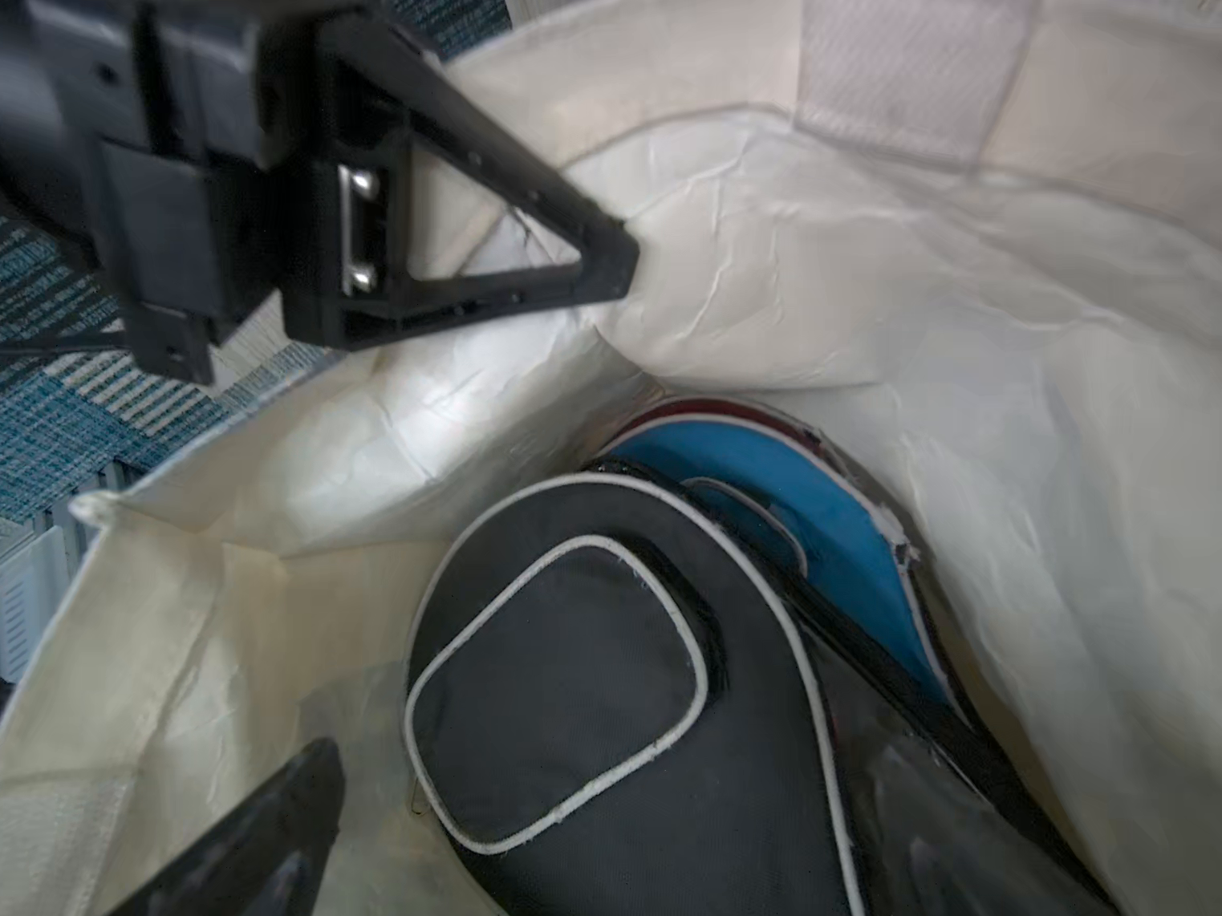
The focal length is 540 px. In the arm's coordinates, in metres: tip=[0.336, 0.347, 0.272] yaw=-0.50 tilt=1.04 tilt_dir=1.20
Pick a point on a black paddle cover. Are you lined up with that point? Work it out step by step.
Black paddle cover: pixel (601, 682)
Spot straight below the gripper: (688, 814)
Gap right in the image ≈ -0.032 m
Gap up in the image ≈ 0.044 m
Image right, in the arm's axes = (cos(yaw), sin(yaw)) = (cos(-0.50), sin(-0.50)) = (0.878, -0.479)
Image up, in the arm's axes = (-sin(yaw), cos(yaw)) = (0.479, 0.878)
Move = gap right * image right + gap up * image up = -0.032 * (0.878, -0.479) + 0.044 * (0.479, 0.878) = (-0.007, 0.054) m
Goal = tip + move = (0.336, 0.347) + (-0.007, 0.054) = (0.329, 0.401) m
Length of the move = sqrt((-0.007)^2 + 0.054^2) = 0.054 m
Lined up (within 0.02 m)? 0.054 >= 0.02, so no
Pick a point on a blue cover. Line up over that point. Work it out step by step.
Blue cover: pixel (806, 498)
Spot straight below the gripper: (688, 814)
Gap right in the image ≈ 0.063 m
Gap up in the image ≈ 0.113 m
Image right, in the arm's axes = (cos(yaw), sin(yaw)) = (cos(-0.50), sin(-0.50)) = (0.878, -0.479)
Image up, in the arm's axes = (-sin(yaw), cos(yaw)) = (0.479, 0.878)
Move = gap right * image right + gap up * image up = 0.063 * (0.878, -0.479) + 0.113 * (0.479, 0.878) = (0.109, 0.069) m
Goal = tip + move = (0.336, 0.347) + (0.109, 0.069) = (0.445, 0.416) m
Length of the move = sqrt(0.109^2 + 0.069^2) = 0.129 m
Lined up before the move (within 0.02 m)? 0.129 >= 0.02, so no
